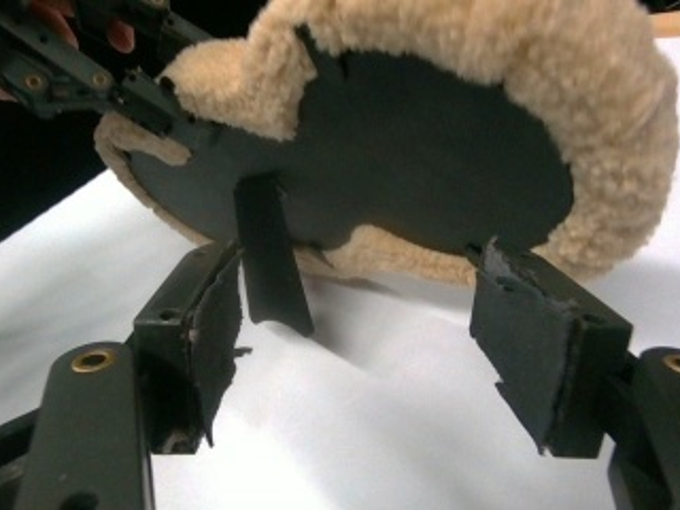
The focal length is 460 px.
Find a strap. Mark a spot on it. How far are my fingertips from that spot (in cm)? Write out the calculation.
Where the fingertips would meet: pixel (348, 281), depth ≈ 11.2 cm
Strap: pixel (273, 256), depth ≈ 21.7 cm
Forward = object depth - fingertip depth = 21.7 - 11.2 = 10.5 cm
Right of the fingertips ≈ -2.7 cm
Down from the fingertips ≈ -0.6 cm
Distance = √(forward² + right² + down²) = √(10.5² + (-2.7)² + (-0.6)²) = 10.9 cm
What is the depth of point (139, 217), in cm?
44.5
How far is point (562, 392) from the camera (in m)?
0.07
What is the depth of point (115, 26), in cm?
21.0
